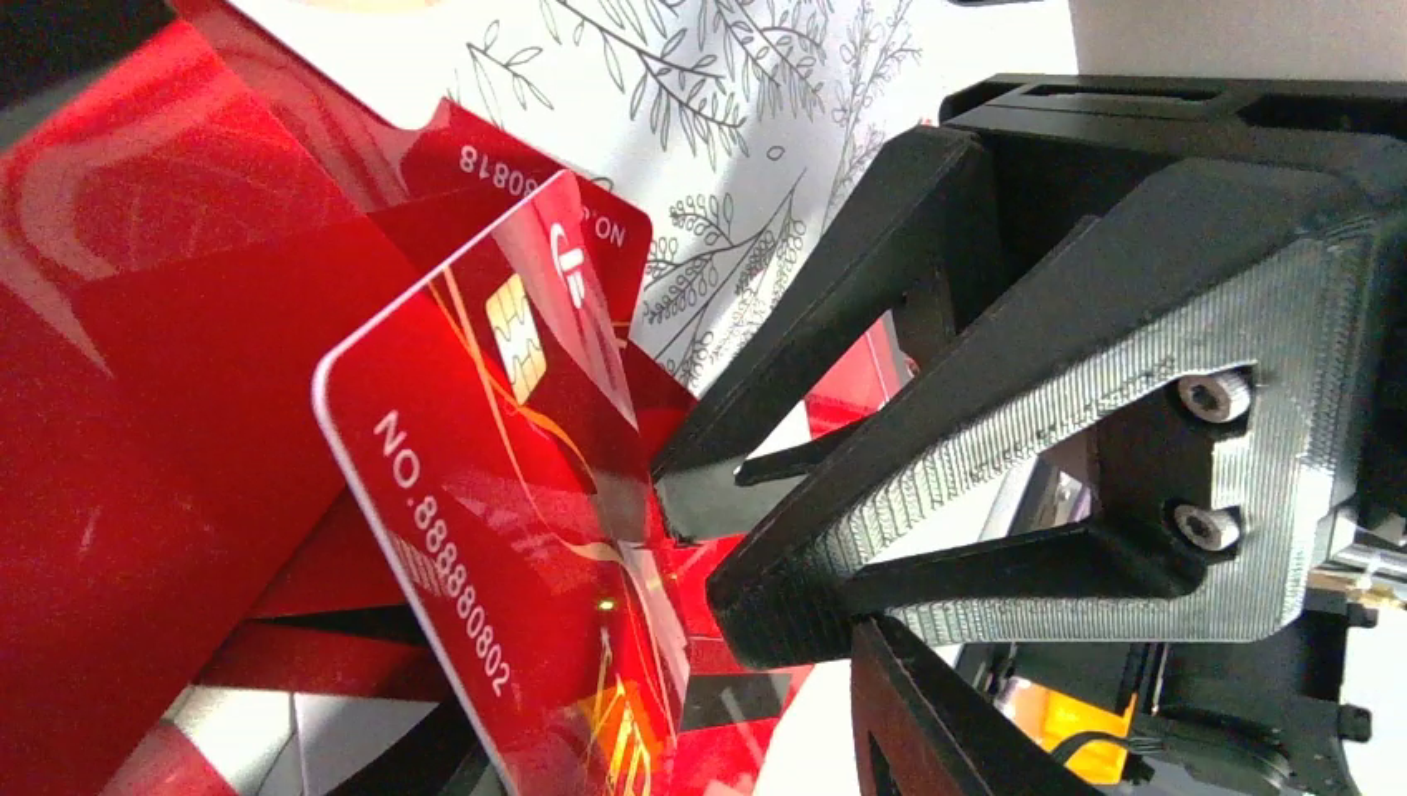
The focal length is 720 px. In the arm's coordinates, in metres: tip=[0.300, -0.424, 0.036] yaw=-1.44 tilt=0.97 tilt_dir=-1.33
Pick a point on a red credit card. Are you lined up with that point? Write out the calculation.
Red credit card: pixel (472, 398)
Where the gripper would land if lowered straight down: (720, 655)
Error right in the image ~ -0.028 m
Error up in the image ~ 0.044 m
Image right, in the arm's axes = (cos(yaw), sin(yaw)) = (cos(-1.44), sin(-1.44)) = (0.130, -0.991)
Image up, in the arm's axes = (-sin(yaw), cos(yaw)) = (0.991, 0.130)
Move = error right * image right + error up * image up = -0.028 * (0.130, -0.991) + 0.044 * (0.991, 0.130) = (0.040, 0.033) m
New position = tip + move = (0.300, -0.424) + (0.040, 0.033) = (0.340, -0.391) m
Length of the move = sqrt(0.040**2 + 0.033**2) = 0.052 m
Lined up (within 0.02 m)? 0.052 >= 0.02, so no
